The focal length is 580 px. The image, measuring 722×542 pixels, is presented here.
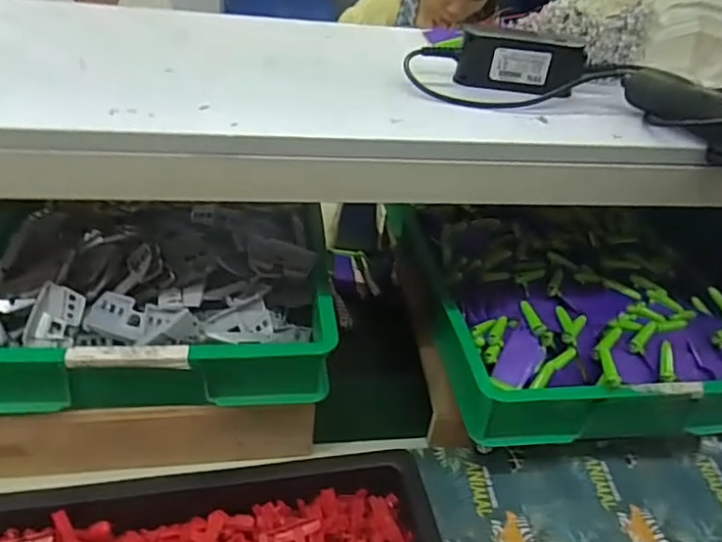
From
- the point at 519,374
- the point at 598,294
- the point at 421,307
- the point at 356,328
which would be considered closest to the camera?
the point at 519,374

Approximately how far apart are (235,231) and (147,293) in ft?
0.392

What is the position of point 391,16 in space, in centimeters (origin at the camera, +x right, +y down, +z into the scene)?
(7.0, -57.6, 130.8)

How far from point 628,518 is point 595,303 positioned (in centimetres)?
22.9

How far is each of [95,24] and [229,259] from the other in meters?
0.287

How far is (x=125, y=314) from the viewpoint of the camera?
53.7 cm

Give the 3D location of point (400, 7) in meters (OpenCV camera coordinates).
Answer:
(0.089, -0.594, 1.302)

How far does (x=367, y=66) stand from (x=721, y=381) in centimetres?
49.6

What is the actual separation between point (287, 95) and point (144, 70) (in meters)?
0.135

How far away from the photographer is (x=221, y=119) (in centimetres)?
45.3

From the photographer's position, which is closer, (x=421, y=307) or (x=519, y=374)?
(x=519, y=374)

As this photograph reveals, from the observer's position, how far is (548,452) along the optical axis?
65.5 centimetres

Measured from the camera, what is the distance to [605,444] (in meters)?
0.665

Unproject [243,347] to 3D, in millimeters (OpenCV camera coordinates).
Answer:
(-108, 70, 529)

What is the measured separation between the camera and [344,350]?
0.823 metres

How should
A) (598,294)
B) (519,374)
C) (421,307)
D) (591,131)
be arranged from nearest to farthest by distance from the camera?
(591,131), (519,374), (598,294), (421,307)

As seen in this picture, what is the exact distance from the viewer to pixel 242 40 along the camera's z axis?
0.624 metres

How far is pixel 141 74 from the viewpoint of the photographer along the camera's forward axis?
1.752 feet

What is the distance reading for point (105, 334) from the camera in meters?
0.524

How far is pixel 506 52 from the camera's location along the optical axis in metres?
0.567

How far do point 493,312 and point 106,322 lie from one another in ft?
1.304

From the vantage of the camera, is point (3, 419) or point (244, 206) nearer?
point (3, 419)

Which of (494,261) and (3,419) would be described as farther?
(494,261)
